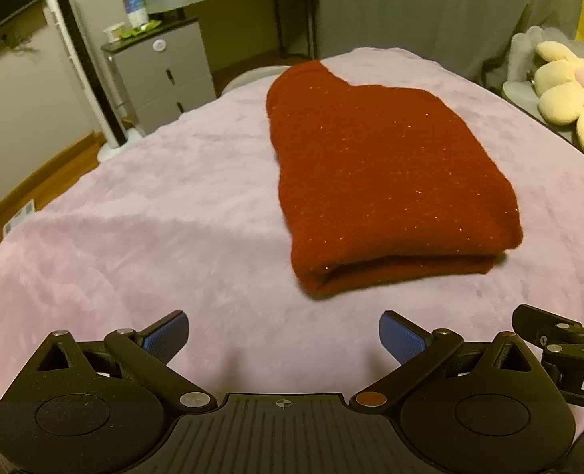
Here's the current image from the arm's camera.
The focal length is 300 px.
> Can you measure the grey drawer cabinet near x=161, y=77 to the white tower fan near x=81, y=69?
39.4cm
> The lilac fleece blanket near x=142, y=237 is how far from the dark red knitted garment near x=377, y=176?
26.2cm
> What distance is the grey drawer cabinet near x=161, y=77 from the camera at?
107.3cm
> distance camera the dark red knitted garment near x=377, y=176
23.3cm
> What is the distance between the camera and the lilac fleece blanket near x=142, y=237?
31.5cm
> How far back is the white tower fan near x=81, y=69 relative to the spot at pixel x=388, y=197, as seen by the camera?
68.3cm
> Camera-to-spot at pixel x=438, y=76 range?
50.9cm
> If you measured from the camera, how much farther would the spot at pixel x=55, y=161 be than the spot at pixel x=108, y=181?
87.3cm
